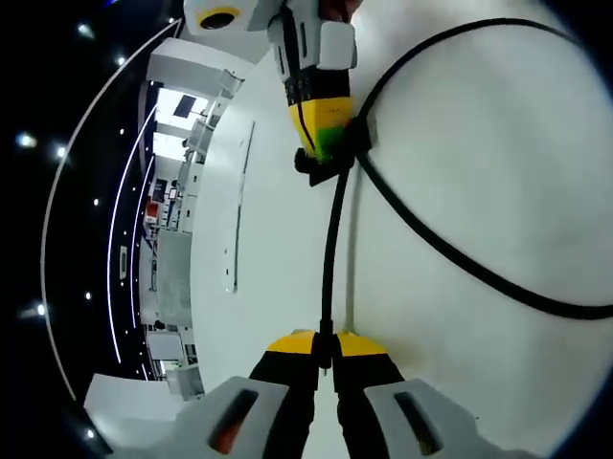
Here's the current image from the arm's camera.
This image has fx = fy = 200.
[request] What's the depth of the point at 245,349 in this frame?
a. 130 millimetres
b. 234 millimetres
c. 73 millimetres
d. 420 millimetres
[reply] b.
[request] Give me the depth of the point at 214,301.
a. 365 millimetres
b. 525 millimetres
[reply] a.
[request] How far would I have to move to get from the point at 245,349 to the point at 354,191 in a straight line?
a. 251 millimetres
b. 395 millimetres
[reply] a.
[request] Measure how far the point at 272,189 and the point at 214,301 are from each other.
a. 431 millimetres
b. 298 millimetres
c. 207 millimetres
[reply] b.
